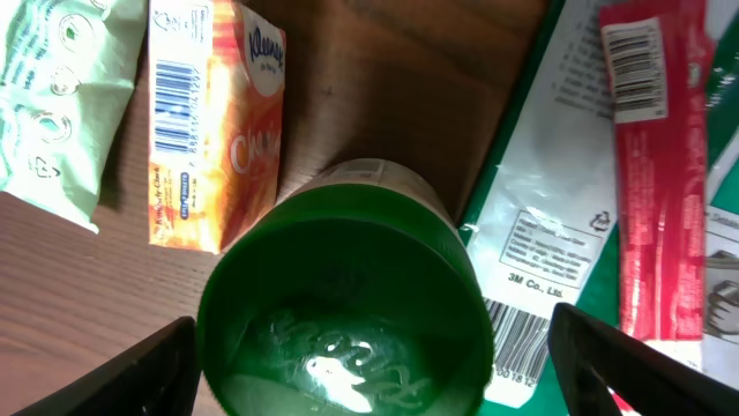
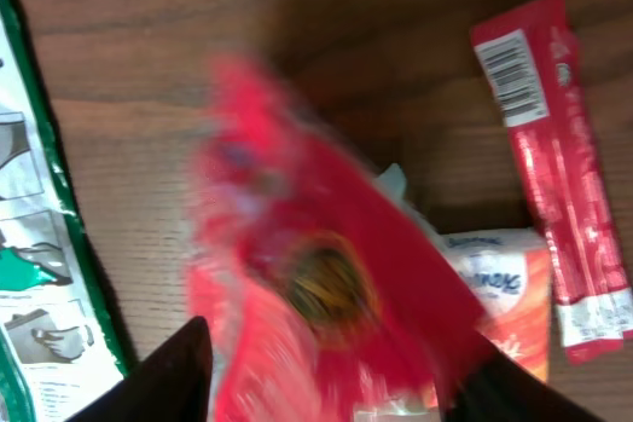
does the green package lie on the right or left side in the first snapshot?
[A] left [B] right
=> [A]
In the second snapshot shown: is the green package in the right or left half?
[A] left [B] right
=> [A]
